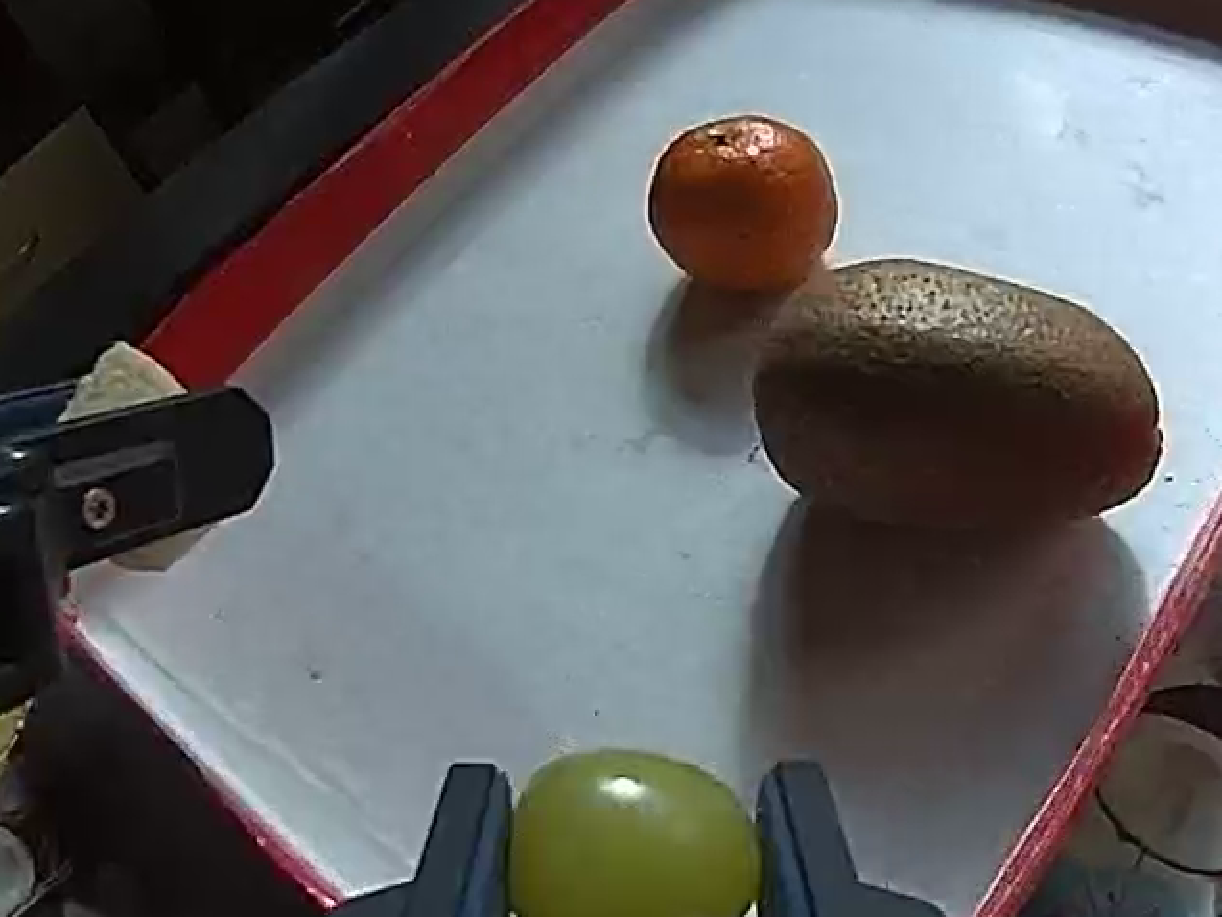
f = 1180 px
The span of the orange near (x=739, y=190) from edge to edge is 4 centimeters.
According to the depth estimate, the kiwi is 16 centimeters from the camera.
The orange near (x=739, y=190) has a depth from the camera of 21 centimeters.
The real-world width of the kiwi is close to 4 centimeters.
